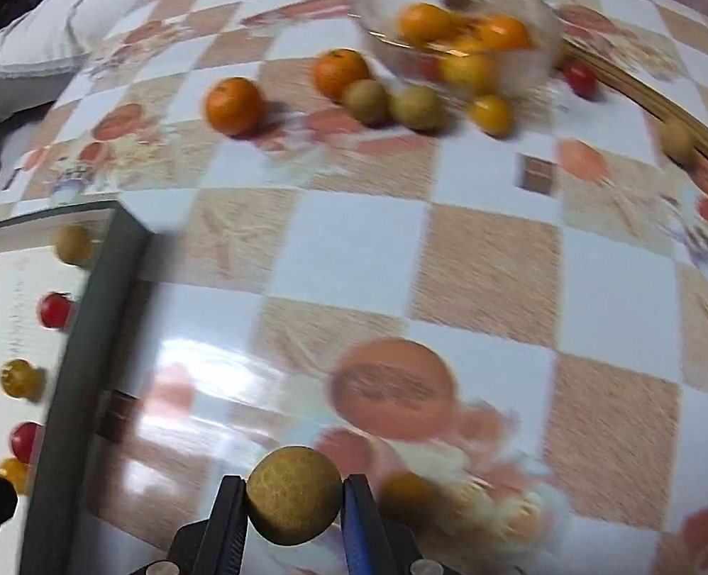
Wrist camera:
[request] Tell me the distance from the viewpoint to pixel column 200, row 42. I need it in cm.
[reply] 33.3 cm
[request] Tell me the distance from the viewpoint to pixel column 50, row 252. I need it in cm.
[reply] 24.4 cm
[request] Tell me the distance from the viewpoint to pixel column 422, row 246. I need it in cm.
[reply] 20.0 cm
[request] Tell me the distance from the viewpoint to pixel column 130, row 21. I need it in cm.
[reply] 41.0 cm
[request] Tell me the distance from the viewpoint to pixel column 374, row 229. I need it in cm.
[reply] 20.8 cm
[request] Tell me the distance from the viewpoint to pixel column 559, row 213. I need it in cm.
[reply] 19.8 cm
